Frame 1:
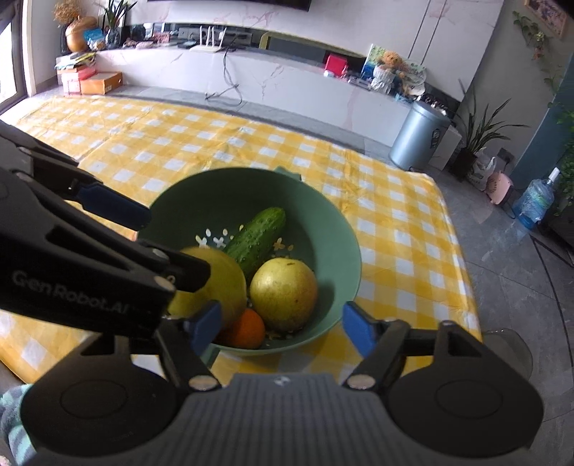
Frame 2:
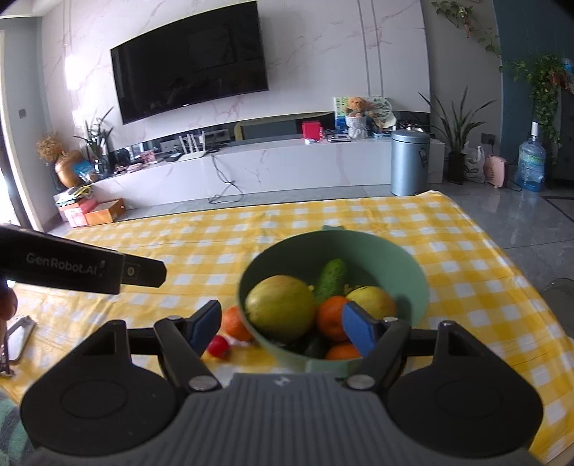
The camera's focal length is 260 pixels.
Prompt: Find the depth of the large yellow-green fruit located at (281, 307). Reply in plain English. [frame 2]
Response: Around 225 mm.

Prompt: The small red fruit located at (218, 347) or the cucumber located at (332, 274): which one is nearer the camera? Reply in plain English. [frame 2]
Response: The small red fruit, it seems.

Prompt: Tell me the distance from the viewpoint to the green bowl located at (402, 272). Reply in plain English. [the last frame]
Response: Maybe 286 mm.

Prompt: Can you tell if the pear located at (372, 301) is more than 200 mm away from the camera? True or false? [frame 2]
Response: True.

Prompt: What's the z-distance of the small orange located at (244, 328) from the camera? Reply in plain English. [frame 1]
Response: Around 203 mm.

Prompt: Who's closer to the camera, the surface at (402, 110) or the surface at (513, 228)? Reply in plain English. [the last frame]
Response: The surface at (513, 228) is nearer.

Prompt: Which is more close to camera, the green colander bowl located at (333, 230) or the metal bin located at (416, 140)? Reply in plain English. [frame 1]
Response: The green colander bowl is closer to the camera.

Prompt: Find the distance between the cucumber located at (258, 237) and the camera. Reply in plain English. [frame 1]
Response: 265 mm from the camera.

